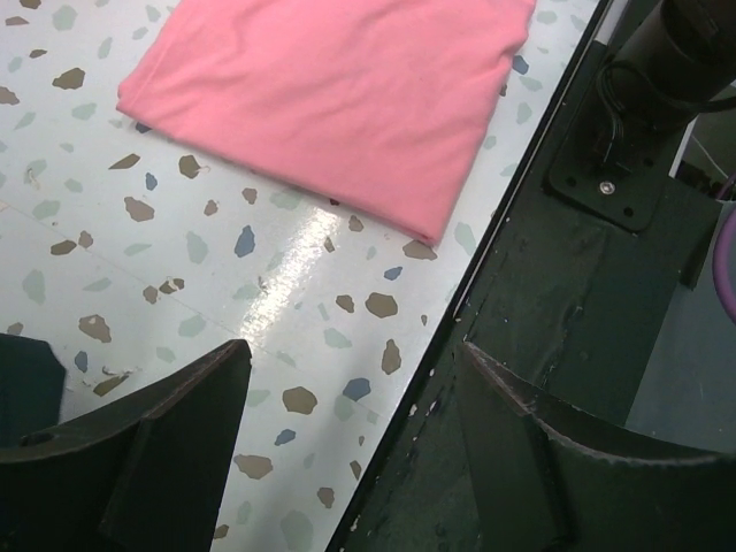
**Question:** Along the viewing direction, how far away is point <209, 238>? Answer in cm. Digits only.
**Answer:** 26.4

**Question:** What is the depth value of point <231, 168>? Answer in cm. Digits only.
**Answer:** 27.6

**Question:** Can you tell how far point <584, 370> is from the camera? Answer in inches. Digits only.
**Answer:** 10.2

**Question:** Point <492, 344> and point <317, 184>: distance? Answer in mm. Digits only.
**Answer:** 139

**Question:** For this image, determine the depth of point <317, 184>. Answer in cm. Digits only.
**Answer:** 26.6

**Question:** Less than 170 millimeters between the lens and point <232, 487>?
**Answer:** no

